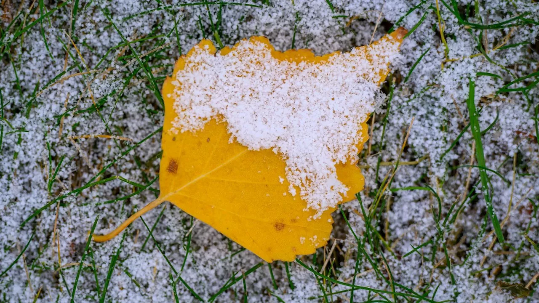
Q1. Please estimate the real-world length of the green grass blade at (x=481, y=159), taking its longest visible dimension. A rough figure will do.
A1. 0.03 m.

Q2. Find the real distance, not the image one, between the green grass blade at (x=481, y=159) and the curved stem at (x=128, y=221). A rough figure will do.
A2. 0.07 m.

